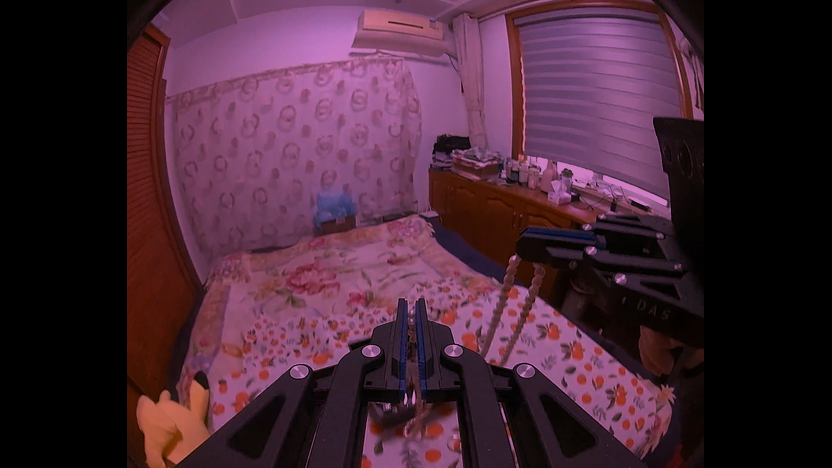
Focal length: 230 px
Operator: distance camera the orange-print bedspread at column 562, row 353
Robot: The camera is 0.316 m from the orange-print bedspread at column 562, row 353.
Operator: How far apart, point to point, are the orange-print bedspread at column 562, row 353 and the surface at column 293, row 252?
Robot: The distance is about 1.327 m.
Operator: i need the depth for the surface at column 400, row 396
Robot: The surface at column 400, row 396 sits about 0.064 m away.
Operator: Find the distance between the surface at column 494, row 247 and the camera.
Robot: 1.729 m or so.
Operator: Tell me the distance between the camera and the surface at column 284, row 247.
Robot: Close to 1.265 m.
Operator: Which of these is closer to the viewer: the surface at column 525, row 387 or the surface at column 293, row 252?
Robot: That's the surface at column 525, row 387.
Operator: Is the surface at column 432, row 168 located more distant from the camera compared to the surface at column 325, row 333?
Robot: yes
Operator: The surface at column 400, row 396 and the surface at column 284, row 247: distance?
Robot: ~1.445 m
